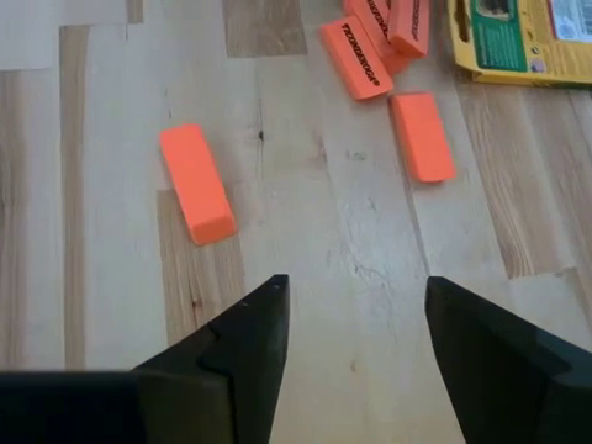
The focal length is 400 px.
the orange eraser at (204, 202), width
20 mm
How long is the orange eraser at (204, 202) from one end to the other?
59 mm
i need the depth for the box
247 mm
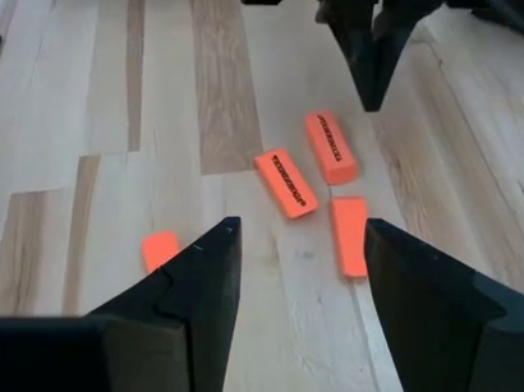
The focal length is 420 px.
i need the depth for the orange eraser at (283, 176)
284 mm
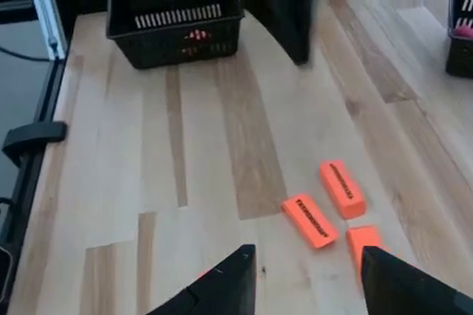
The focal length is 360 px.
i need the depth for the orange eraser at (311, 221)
294 mm
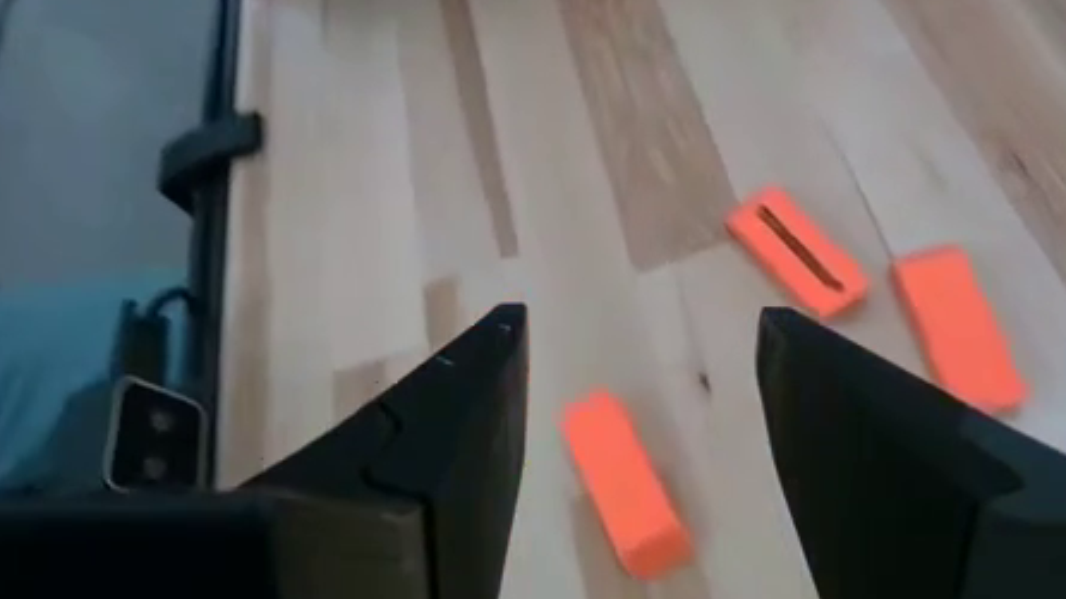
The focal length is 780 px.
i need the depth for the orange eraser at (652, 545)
240 mm
